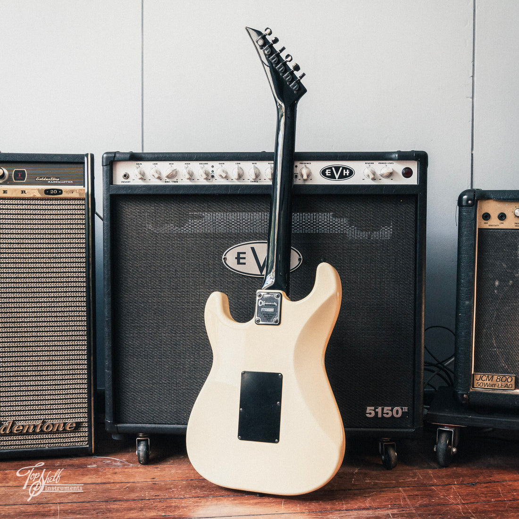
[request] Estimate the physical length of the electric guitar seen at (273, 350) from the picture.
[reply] 91.8 centimetres
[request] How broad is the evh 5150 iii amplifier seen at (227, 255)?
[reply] 69.9 centimetres
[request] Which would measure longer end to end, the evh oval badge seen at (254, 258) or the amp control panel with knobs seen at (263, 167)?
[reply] the amp control panel with knobs
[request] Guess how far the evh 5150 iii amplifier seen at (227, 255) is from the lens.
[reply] 118.5 centimetres
